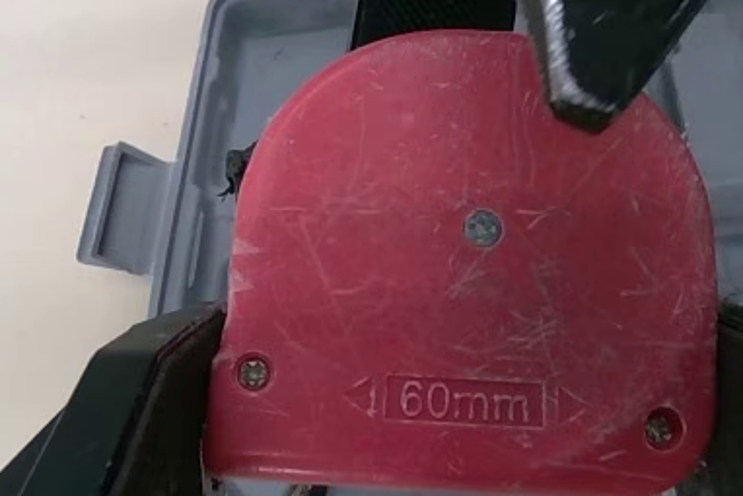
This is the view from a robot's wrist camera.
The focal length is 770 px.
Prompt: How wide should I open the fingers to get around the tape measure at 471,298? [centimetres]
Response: Best guess: 5.5cm.

